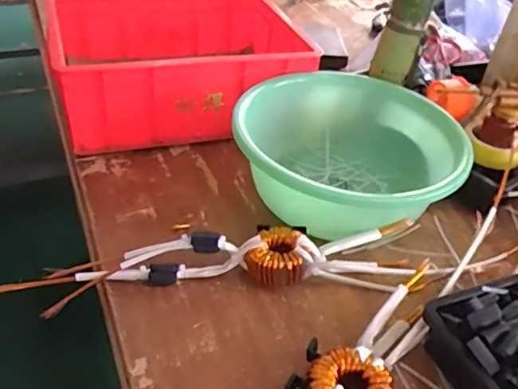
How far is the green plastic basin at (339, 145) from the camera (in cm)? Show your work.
Endpoints: (238, 147), (472, 147)
True size ~ 33.3 cm
Size in pixels = 472 - 238 = 234 px
Focal length ~ 500 px
Depth = focal length * true size / size in pixels = 500 * 33.3 / 234 = 71.2 cm
